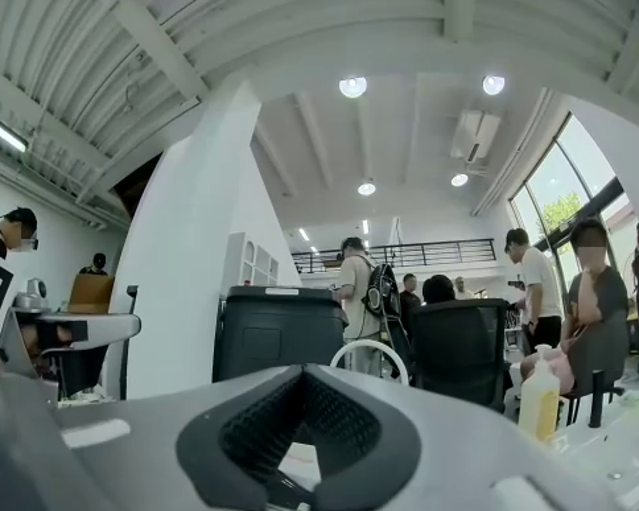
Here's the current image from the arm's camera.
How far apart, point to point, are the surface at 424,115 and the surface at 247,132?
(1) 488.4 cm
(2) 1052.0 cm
1
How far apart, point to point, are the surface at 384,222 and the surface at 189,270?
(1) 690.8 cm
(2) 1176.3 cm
1
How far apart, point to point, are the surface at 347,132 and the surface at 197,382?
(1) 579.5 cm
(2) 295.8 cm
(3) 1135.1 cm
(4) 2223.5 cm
1
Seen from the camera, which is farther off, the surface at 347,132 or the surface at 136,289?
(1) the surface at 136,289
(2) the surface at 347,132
2
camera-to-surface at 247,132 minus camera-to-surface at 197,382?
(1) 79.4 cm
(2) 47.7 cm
2
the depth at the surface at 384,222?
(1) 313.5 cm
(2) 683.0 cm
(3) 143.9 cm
2
